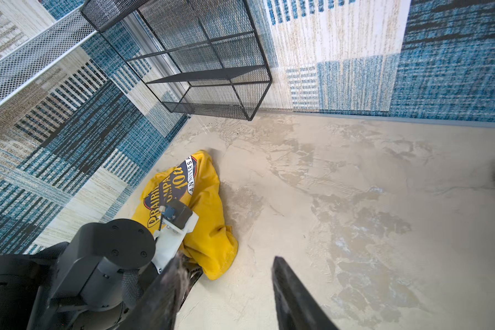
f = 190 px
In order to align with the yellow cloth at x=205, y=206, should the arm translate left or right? Looks like left.
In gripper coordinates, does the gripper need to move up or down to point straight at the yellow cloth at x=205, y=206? Shift down.
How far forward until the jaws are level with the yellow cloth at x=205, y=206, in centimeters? That'd be 22.8 cm.
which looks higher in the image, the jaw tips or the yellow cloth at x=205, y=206 In the image, the yellow cloth at x=205, y=206 appears higher than the jaw tips.
